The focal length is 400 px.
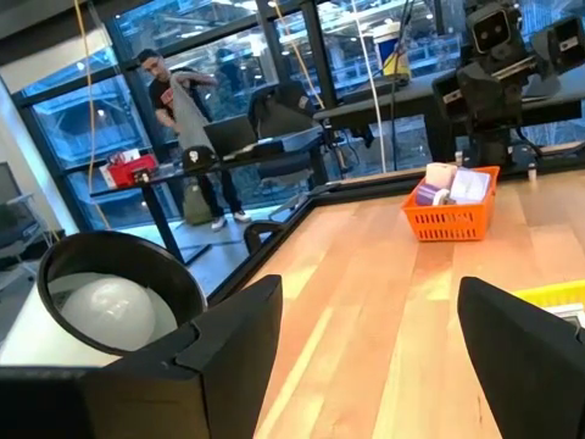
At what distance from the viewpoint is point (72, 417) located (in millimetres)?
38

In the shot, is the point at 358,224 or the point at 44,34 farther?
the point at 44,34

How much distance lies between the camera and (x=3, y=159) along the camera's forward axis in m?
4.392

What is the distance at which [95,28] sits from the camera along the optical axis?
4043 mm

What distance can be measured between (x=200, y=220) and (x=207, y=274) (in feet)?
4.452

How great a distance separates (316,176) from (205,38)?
2.192 meters

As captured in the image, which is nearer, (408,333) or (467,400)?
(467,400)

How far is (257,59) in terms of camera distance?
3.663 meters

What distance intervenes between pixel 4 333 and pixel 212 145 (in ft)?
6.714

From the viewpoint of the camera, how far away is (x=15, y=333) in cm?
24.6

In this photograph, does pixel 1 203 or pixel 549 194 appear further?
pixel 1 203

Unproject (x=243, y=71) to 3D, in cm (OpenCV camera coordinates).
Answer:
(-45.1, -138.1, 374.8)

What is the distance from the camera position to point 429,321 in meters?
0.375

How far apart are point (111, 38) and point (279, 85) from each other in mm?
1852

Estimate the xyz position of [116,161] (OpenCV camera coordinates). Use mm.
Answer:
(-1158, -383, 2738)

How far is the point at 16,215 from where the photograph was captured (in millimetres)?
3923

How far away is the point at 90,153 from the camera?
464.1 cm
